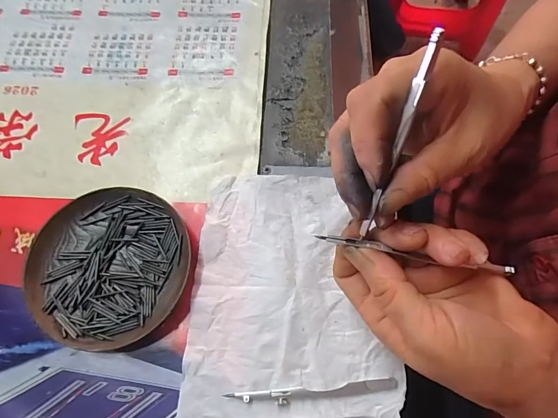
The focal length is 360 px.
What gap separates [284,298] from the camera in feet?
0.834

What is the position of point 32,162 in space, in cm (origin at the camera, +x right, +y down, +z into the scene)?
(-21.2, -4.0, 31.3)

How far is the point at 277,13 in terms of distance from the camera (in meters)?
0.363

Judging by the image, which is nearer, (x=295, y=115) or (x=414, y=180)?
(x=414, y=180)

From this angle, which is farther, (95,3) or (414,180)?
(95,3)

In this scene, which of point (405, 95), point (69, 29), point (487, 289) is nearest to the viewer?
point (405, 95)

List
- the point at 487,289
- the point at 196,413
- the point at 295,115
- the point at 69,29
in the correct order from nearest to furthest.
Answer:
the point at 487,289, the point at 196,413, the point at 295,115, the point at 69,29

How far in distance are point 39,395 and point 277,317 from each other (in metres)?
0.171

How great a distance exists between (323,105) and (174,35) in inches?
6.58

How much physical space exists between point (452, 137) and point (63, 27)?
1.269 feet

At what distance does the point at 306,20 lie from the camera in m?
0.357

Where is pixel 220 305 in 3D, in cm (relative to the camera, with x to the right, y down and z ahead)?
(-4.2, 7.0, 26.1)

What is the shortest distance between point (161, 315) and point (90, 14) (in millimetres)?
321

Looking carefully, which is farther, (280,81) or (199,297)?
(280,81)

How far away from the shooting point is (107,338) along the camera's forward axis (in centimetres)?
24.8

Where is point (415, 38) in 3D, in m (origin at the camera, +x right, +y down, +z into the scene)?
(0.399, -0.501, 1.063)

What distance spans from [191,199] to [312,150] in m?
0.109

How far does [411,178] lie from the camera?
0.178 m

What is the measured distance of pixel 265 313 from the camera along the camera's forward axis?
0.252 metres

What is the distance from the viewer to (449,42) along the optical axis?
107.0 cm

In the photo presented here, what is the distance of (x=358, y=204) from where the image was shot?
0.619 ft

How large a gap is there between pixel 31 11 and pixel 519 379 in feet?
1.673

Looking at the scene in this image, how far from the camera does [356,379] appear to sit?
0.238 meters
